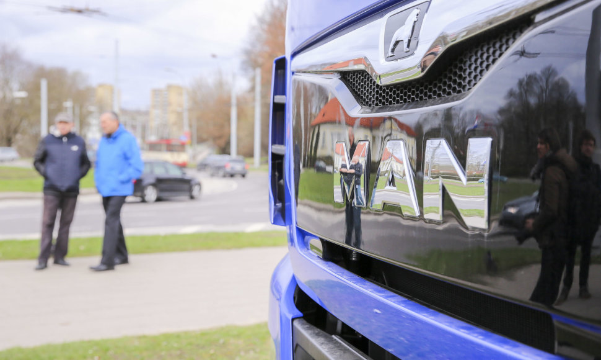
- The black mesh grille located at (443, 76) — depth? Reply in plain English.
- In this image, the depth of the black mesh grille located at (443, 76) is roughly 3.43 meters.
